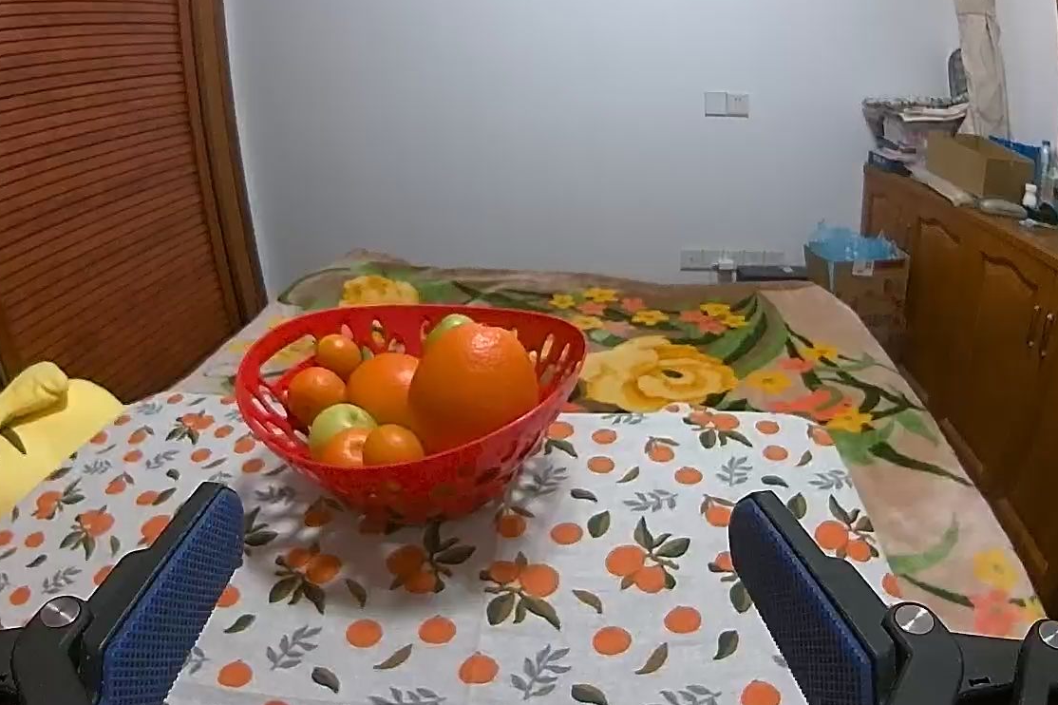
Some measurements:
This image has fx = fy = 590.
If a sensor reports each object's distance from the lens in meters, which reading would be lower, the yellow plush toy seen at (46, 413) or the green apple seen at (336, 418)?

The green apple.

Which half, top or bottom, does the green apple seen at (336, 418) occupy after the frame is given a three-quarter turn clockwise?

Bottom.

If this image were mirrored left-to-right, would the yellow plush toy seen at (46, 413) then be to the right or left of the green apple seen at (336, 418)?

Right.

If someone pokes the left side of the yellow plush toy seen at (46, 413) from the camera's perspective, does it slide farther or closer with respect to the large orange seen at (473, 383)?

Closer.

